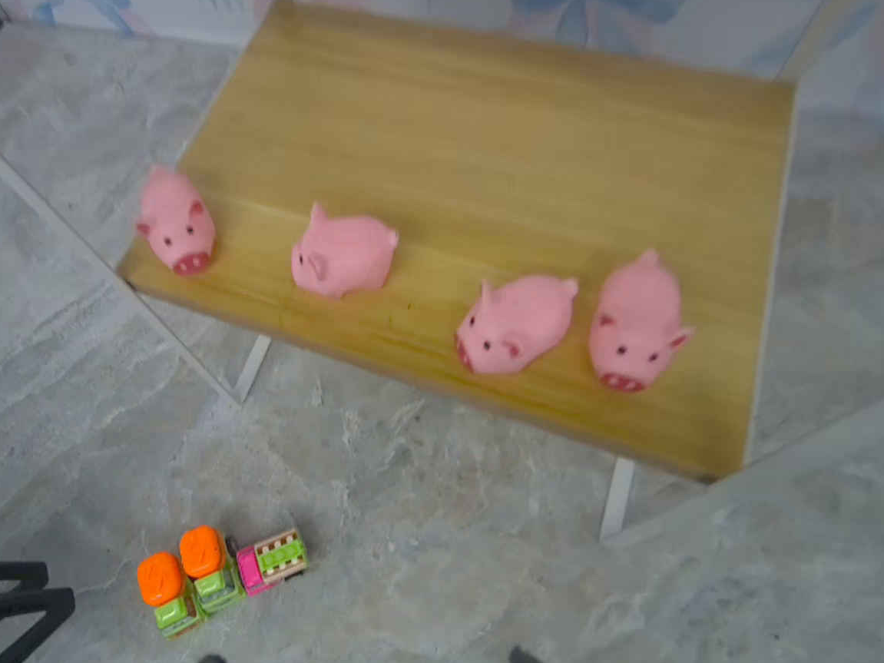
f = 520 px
| estimated width of the pink pig near column 512, row 326 | 1.6 inches. |
| the pink pig near column 512, row 326 observed depth | 7.8 inches. |
